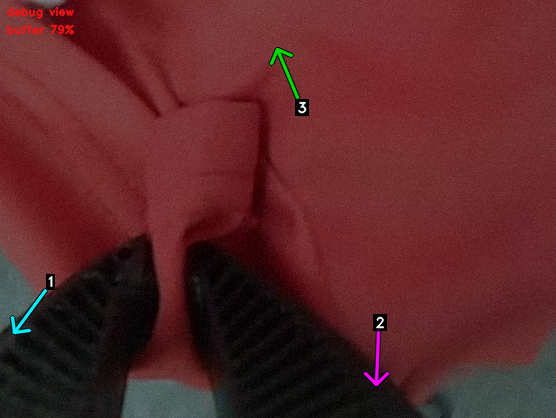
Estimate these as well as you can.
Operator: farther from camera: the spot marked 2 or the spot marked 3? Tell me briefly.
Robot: The spot marked 3.
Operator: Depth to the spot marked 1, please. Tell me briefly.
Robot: Roughly 10.2 centimeters from the viewpoint.
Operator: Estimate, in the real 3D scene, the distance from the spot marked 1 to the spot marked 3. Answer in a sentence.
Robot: They're about 7.7 centimeters apart.
